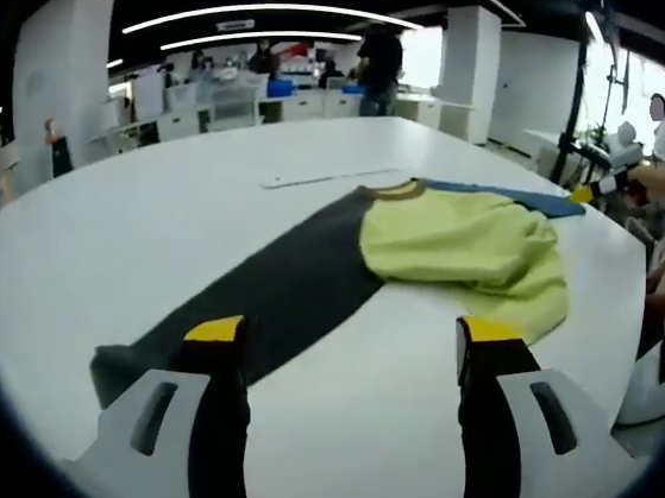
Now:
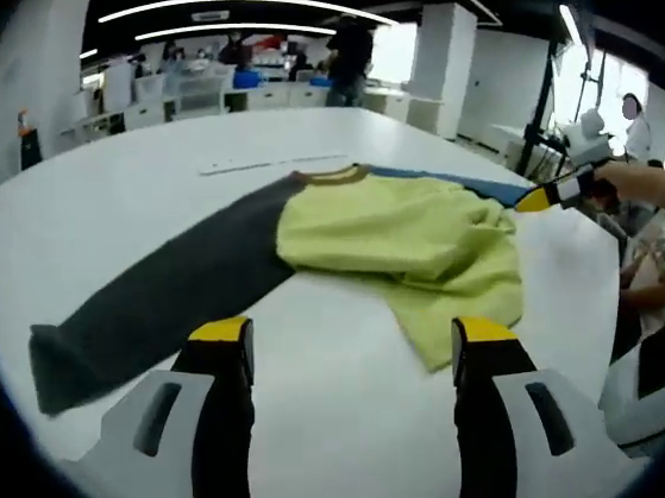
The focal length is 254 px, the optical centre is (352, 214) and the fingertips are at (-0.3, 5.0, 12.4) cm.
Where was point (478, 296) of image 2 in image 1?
[534, 299]
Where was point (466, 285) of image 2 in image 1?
[525, 290]
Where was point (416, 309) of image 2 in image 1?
[486, 312]
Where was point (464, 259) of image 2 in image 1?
[523, 267]
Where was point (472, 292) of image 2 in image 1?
[530, 296]
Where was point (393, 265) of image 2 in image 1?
[467, 275]
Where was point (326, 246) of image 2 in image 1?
[411, 259]
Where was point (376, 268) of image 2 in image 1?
[454, 277]
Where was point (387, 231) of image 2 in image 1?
[460, 244]
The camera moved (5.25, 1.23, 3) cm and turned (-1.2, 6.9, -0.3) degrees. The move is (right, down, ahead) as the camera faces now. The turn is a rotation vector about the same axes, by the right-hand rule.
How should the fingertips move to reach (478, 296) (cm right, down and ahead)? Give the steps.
Same point in image 1: (534, 299)
Lens distortion: too large to triangulate
Depth by eye ≈ 20.2 cm
Right of the camera ≈ 11.6 cm
Down from the camera ≈ 7.5 cm
Offset = (right, down, depth) − fingertips = (11.6, 7.5, 20.2) − (-0.3, 5.0, 12.4) = (11.9, 2.5, 7.8) cm
Between the fingers? no
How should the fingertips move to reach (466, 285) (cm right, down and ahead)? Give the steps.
Same point in image 1: (525, 290)
Lens distortion: too large to triangulate
Depth by eye ≈ 20.5 cm
Right of the camera ≈ 10.3 cm
Down from the camera ≈ 6.4 cm
Offset = (right, down, depth) − fingertips = (10.3, 6.4, 20.5) − (-0.3, 5.0, 12.4) = (10.6, 1.4, 8.1) cm
Between the fingers? no
